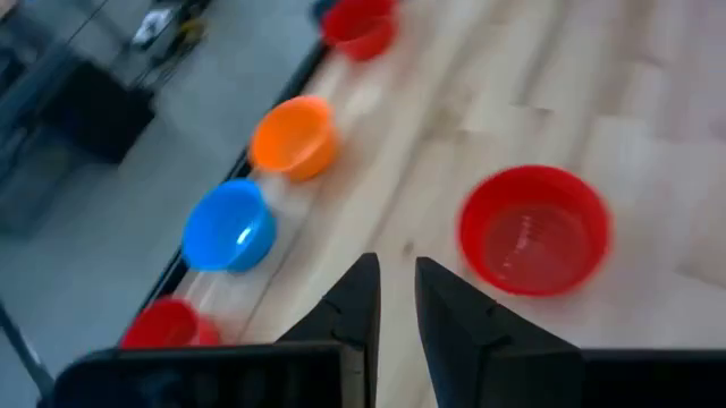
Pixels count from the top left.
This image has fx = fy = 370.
Q: Give the lateral move that would center the gripper on the bowl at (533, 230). Use a full sentence.
A: The side offset from the fingertips to the bowl works out to 15 centimetres to the right.
Q: Tell me the along-axis distance from the gripper's tips to the bowl. Use a full sentence.
A: The along-axis distance from the fingertips to the bowl works out to 22 centimetres.
